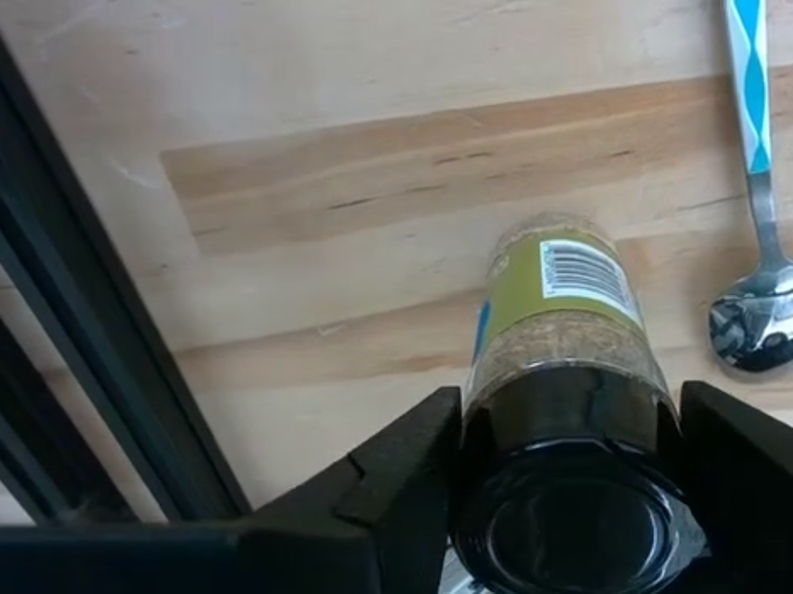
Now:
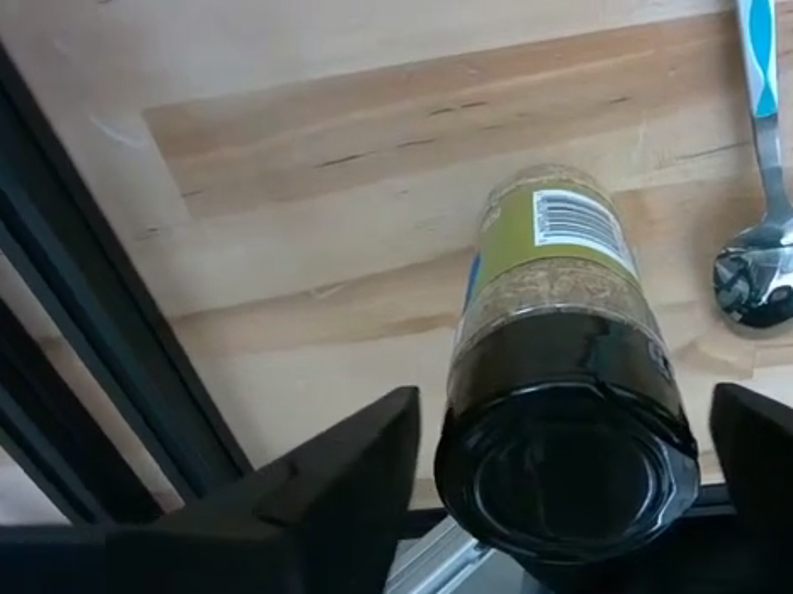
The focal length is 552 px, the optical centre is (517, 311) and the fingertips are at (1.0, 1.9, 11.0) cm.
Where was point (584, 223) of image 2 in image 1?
[591, 274]
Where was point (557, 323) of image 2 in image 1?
[566, 377]
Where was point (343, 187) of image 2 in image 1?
[352, 229]
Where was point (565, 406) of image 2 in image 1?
[574, 462]
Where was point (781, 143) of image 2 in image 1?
[775, 197]
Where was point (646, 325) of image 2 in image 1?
[650, 376]
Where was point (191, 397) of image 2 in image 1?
[191, 431]
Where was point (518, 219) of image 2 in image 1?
[527, 270]
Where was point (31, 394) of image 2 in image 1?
[31, 424]
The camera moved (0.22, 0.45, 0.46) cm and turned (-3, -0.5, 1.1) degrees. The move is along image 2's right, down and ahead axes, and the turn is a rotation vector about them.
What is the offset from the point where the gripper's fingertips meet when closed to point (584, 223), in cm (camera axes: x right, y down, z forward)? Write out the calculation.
Same point in image 1: (591, 274)
Lens distortion: small
With the camera's turn undone = (591, 274) rotated by (3, 0.5, -1.1) degrees = (595, 243)
Disparity in y = 243 − 223 = 20 px
Pixels from centre = 243 − 311 = -68 px
Depth = (focal length × move down − pixels from centre × move ahead) ÷ disparity = (552 × 0.45 − (-68) × 0.46) ÷ 20 = (248.4 − (-31.28)) ÷ 20 = 279.68 ÷ 20 = 14.0 cm
Right of the camera = (x − centre x) × depth ÷ focal length = (584 − 517) × 14.0 ÷ 552 = 1.7 cm
Down from the camera = (y − centre y) × depth ÷ focal length = (223 − 311) × 14.0 ÷ 552 = -2.2 cm
Offset = (right, down, depth) − fingertips = (1.7, -2.2, 14.0) − (1.0, 1.9, 11.0) = (0.7, -4.1, 3.0) cm
Would closing now pinch that exact spot? no
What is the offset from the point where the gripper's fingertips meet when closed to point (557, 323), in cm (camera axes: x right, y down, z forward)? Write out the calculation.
Same point in image 1: (566, 377)
Lens distortion: small
With the camera's turn undone = (566, 377) rotated by (3, 0.5, -1.1) degrees = (572, 347)
Disparity in y = 347 − 323 = 24 px
Pixels from centre = 347 − 311 = 36 px
Depth = (focal length × move down − pixels from centre × move ahead) ÷ disparity = (552 × 0.45 − 36 × 0.46) ÷ 24 = (248.4 − 16.56) ÷ 24 = 231.84 ÷ 24 = 9.7 cm
Right of the camera = (x − centre x) × depth ÷ focal length = (557 − 517) × 9.7 ÷ 552 = 0.7 cm
Down from the camera = (y − centre y) × depth ÷ focal length = (323 − 311) × 9.7 ÷ 552 = 0.2 cm
Offset = (right, down, depth) − fingertips = (0.7, 0.2, 9.7) − (1.0, 1.9, 11.0) = (-0.3, -1.7, -1.3) cm
Would closing now pinch that exact spot? no
